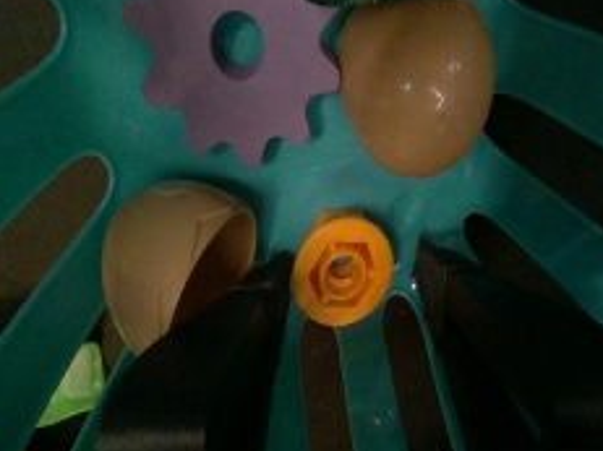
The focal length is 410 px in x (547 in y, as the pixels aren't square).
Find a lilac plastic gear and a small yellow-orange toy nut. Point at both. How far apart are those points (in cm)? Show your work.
Lilac plastic gear: at (178, 43), depth ≈ 10.2 cm
Small yellow-orange toy nut: at (343, 269), depth ≈ 14.0 cm
Difference across the image ≈ 6.2 cm
Depth difference = 14.0 - 10.2 = 3.8 cm
Distance = √(difference across the image² + depth difference²) = √(6.2² + 3.8²) = 7.3 cm
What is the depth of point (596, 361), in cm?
7.4
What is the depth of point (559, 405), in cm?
7.0
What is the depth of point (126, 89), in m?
0.114
